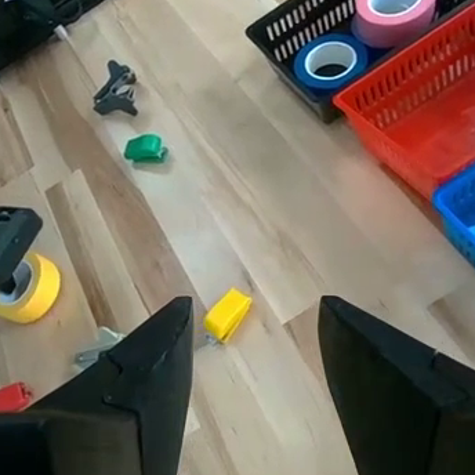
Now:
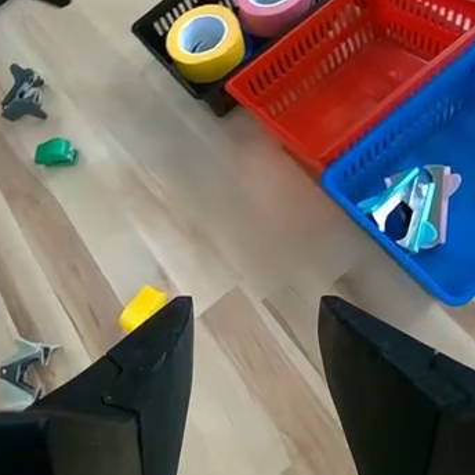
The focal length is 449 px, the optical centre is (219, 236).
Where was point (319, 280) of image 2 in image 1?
[415, 301]
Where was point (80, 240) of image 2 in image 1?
[164, 237]
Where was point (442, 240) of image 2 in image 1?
out of view
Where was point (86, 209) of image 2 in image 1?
[172, 206]
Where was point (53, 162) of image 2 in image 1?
[141, 158]
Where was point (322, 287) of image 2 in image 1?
[418, 308]
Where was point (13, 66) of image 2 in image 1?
[110, 63]
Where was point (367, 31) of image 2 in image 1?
out of view
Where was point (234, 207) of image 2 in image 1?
[326, 219]
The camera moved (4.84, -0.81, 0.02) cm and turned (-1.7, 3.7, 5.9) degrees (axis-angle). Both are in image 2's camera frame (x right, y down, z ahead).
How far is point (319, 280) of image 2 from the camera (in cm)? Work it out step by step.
Match in image 1: (415, 301)
Lens distortion: small
With the camera's turn undone = (415, 301) rotated by (1.7, -3.7, -5.9) degrees = (386, 268)
Parallax in x = 386 - 319 = 67 px
Pixels from centre = 386 - 219 = 167 px
Depth = (focal length * move right - pixels from centre * move ahead) / parallax = (449 * 4.84 - 167 * 0.02) / 67 = (2173.16 - 3.34) / 67 = 2169.82 / 67 = 32.4 cm
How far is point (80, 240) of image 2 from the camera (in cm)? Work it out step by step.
Match in image 1: (164, 237)
Lens distortion: small
With the camera's turn undone = (164, 237) rotated by (1.7, -3.7, -5.9) degrees = (134, 231)
Parallax in x = 134 - 80 = 54 px
Pixels from centre = 134 - 219 = -85 px
Depth = (focal length * move right - pixels from centre * move ahead) / parallax = (449 * 4.84 - (-85) * 0.02) / 54 = (2173.16 - (-1.7)) / 54 = 2174.86 / 54 = 40.3 cm
